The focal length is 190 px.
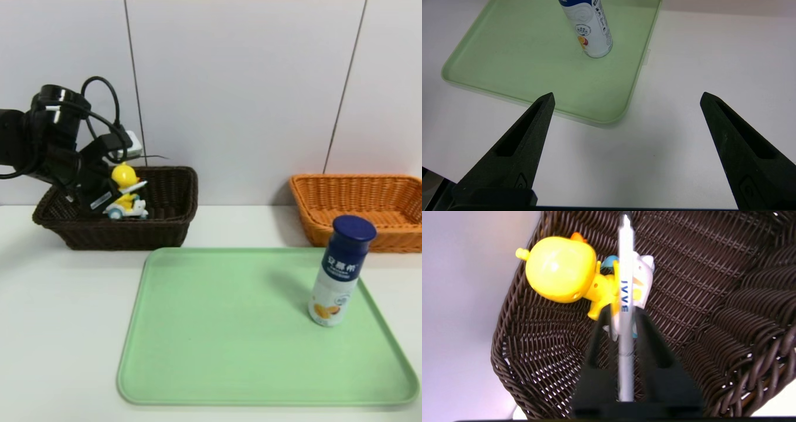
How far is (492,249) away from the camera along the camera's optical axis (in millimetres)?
151

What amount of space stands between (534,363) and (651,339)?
168mm

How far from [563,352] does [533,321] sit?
6.7 centimetres

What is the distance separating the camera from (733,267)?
180 millimetres

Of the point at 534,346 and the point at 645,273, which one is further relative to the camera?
the point at 534,346

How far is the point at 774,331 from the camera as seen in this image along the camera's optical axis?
0.104 meters

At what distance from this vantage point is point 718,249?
0.607 ft

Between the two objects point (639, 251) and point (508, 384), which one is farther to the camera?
point (639, 251)

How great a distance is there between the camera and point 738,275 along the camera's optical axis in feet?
0.585

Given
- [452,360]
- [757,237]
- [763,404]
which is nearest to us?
[763,404]

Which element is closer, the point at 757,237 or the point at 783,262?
the point at 783,262

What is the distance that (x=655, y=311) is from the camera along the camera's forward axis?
218 millimetres

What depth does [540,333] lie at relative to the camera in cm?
22.7

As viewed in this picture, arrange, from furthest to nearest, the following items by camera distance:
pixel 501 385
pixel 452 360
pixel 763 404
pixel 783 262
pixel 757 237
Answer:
pixel 501 385 > pixel 452 360 > pixel 757 237 > pixel 783 262 > pixel 763 404

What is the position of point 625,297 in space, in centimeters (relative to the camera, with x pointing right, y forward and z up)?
(1.0, 11.6, 1.2)

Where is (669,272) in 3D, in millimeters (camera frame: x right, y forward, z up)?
(68, 209, 50)

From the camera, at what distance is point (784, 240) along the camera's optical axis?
15.2 centimetres

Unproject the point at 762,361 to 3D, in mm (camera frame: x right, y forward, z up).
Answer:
(82, 99, -23)

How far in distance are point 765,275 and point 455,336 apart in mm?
273

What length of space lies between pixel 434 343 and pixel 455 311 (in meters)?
0.038

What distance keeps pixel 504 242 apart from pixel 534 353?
0.414 ft

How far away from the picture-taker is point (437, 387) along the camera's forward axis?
0.664ft

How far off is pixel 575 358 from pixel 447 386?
14.5cm
